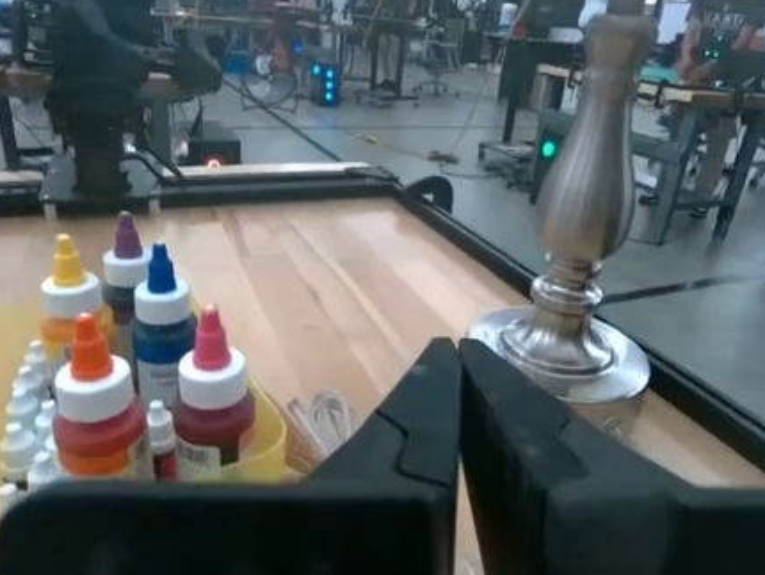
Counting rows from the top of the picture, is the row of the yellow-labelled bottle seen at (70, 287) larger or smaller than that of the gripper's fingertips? smaller
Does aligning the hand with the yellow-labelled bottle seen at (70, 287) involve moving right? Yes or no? no
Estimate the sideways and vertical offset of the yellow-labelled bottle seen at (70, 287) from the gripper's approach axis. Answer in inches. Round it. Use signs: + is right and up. (-7, -2)
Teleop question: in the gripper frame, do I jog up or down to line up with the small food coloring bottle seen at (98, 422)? down
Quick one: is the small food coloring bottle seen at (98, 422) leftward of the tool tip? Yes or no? yes
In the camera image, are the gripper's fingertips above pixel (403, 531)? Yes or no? yes
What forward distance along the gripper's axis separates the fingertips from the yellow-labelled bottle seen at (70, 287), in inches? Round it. 7
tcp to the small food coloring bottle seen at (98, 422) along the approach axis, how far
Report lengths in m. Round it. 0.09
